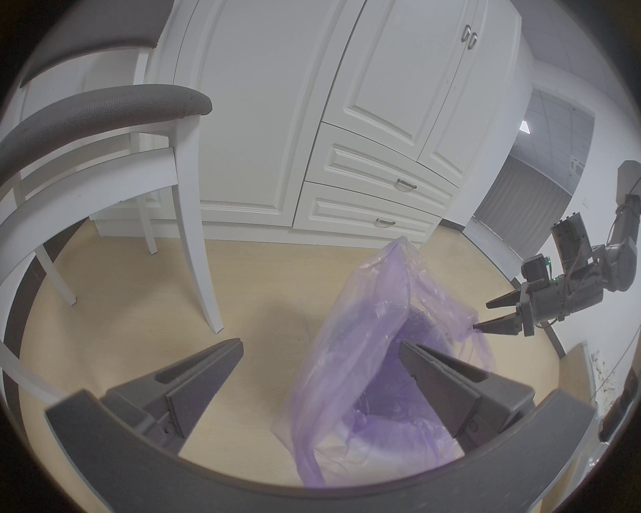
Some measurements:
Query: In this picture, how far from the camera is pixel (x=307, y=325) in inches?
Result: 17.7 inches.
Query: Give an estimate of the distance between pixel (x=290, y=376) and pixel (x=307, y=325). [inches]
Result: 5.7 inches.
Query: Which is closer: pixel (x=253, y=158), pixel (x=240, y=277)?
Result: Pixel (x=253, y=158).
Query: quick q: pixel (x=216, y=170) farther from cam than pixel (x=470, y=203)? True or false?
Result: False.
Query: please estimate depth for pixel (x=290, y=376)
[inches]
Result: 13.2 inches.
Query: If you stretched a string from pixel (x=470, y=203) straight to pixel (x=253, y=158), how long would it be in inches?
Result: 95.1 inches.
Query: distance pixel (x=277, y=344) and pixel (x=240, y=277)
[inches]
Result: 9.3 inches.
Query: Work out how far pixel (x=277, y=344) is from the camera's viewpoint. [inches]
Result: 15.2 inches.
